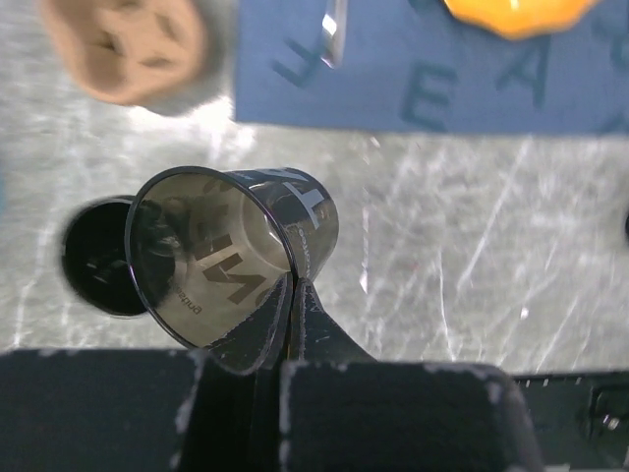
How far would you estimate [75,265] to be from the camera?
27.9 cm

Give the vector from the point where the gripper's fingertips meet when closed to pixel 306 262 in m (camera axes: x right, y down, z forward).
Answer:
(0.003, -0.008, 0.015)

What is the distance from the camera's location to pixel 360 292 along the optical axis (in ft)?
1.314

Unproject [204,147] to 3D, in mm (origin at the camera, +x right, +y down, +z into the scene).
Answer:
(-102, -85, 363)

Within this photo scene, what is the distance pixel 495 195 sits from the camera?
1.248 ft

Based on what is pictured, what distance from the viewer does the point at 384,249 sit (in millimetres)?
390

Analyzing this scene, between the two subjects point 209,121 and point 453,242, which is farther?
point 453,242

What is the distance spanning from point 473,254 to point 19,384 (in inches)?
16.08

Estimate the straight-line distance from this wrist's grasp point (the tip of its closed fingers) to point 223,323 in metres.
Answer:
0.062

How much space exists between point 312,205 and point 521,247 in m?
0.298

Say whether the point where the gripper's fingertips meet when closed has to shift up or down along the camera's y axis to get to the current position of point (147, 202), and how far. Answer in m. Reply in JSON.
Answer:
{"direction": "up", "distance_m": 0.034}

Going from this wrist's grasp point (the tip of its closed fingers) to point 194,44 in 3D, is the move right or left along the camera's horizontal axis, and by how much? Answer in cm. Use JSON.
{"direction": "left", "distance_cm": 8.2}

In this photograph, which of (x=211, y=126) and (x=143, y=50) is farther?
(x=211, y=126)

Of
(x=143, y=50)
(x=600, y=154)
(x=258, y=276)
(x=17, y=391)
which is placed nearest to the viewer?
(x=17, y=391)

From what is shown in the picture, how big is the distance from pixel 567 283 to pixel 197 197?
15.63 inches

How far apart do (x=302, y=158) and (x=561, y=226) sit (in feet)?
0.896

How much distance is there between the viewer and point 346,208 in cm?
38.0

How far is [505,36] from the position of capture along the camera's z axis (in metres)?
0.344

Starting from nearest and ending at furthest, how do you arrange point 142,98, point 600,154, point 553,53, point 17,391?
point 17,391
point 142,98
point 553,53
point 600,154

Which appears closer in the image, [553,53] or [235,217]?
[235,217]

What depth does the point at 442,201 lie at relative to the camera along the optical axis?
1.249 ft

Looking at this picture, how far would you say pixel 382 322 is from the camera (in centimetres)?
40.9

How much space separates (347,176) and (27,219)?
12.48 inches

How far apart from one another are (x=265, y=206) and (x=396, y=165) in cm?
25.0

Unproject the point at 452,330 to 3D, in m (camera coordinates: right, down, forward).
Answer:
(0.150, 0.100, 0.414)

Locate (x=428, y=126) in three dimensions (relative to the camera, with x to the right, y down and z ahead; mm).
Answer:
(108, -105, 360)

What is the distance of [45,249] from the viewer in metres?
0.381
